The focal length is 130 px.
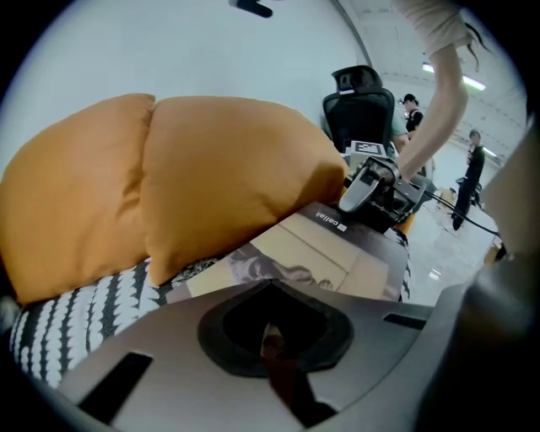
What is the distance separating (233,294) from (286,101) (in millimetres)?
899

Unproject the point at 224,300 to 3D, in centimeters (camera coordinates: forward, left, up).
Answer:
(6.7, 2.7, -5.1)

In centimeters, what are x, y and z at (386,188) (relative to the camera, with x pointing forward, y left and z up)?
(17.5, -20.4, 4.9)

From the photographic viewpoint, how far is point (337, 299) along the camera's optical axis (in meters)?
0.062

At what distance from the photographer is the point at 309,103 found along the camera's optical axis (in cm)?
70.7

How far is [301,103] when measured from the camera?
0.666 m

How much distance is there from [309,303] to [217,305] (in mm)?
53

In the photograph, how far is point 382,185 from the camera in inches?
6.86

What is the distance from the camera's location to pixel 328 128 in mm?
863

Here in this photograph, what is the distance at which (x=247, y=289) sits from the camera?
0.086 m

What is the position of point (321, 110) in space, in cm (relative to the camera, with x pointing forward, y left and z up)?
(80.6, -41.1, 84.8)

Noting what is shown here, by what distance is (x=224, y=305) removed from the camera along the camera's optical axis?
0.062 metres

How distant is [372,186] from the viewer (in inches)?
5.91

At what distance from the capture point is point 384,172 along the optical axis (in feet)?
0.528
